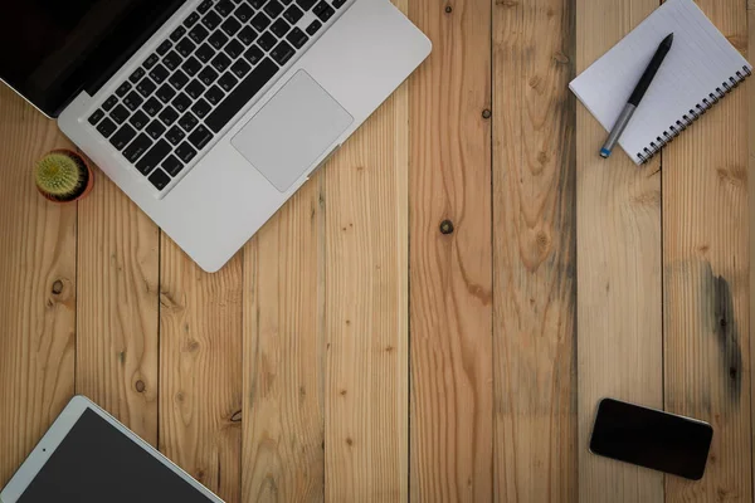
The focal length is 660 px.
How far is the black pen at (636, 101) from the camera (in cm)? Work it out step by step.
Opposite edges: (672, 33), (601, 157)
True size across the view ≈ 18.7 cm
Apparent size = √((672 - 601)² + (157 - 33)²) = 143 px
Distance from the camera = focal length · true size / apparent size = 660 · 18.7 / 143 = 86.3 cm
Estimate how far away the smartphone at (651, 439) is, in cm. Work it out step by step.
Opposite edges: (593, 425), (708, 454)
True size across the view ≈ 15.7 cm
Apparent size = √((708 - 593)² + (454 - 425)²) = 119 px
Distance from the camera = focal length · true size / apparent size = 660 · 15.7 / 119 = 87.1 cm
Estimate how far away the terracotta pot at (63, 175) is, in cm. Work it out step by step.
Opposite edges: (34, 175), (93, 175)
True size across the view ≈ 7.7 cm
Apparent size = 93 - 34 = 59 px
Distance from the camera = focal length · true size / apparent size = 660 · 7.7 / 59 = 86.1 cm
